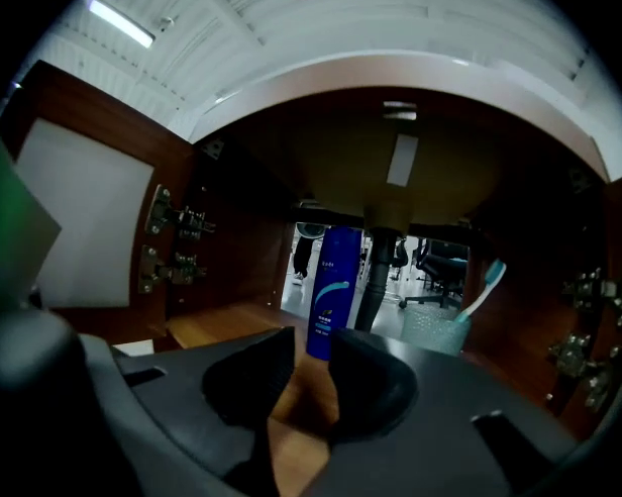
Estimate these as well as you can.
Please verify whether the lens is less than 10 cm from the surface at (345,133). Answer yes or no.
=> No
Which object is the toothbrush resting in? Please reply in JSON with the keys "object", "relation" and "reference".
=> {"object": "toothbrush", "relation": "in", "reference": "cup"}
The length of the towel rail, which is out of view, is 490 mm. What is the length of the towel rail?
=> The towel rail is 490 mm long.
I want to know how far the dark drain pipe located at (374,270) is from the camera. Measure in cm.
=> 23.5 cm
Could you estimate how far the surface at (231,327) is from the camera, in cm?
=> 22.7 cm
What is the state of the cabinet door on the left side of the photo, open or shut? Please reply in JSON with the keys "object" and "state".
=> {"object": "left cabinet door", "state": "open"}
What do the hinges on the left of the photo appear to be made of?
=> Metal
